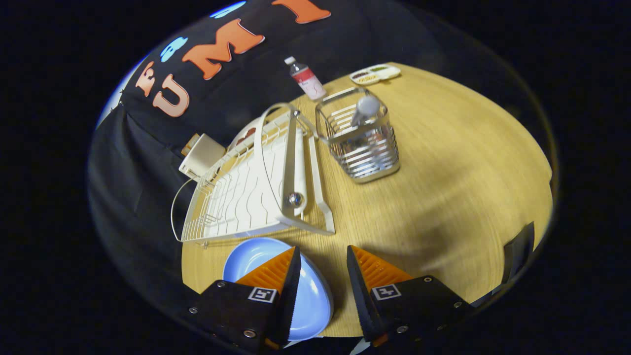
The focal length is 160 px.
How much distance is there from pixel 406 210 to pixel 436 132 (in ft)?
0.509

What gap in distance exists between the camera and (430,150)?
18.6 cm

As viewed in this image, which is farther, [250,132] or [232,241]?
[250,132]

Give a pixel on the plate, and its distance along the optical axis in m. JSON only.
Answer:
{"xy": [256, 256], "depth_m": 0.213}

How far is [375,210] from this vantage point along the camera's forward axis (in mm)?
184

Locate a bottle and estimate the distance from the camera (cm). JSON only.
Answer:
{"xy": [306, 79], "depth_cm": 34.7}

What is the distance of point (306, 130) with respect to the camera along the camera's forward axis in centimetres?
33.2

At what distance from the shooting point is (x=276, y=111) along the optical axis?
0.588m

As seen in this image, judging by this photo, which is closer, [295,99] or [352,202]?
[352,202]

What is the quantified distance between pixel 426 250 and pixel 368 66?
735 mm

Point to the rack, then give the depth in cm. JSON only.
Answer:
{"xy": [251, 187], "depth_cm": 34.5}

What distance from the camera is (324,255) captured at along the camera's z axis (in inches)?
7.21

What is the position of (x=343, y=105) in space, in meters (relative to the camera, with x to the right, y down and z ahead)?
(0.060, -0.223, 0.356)

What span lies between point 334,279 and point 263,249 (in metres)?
0.115

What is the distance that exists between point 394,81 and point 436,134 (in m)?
0.253

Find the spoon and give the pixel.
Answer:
(365, 108)

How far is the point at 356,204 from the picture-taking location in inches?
7.96

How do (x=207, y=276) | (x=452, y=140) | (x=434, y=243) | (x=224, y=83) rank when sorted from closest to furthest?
(x=434, y=243)
(x=452, y=140)
(x=207, y=276)
(x=224, y=83)

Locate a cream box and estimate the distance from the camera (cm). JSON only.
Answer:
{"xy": [201, 155], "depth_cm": 50.7}

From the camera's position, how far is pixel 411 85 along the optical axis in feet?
0.883

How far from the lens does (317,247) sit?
0.638ft

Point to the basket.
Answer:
(365, 143)

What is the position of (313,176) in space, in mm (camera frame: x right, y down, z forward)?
(-9, -13, 243)
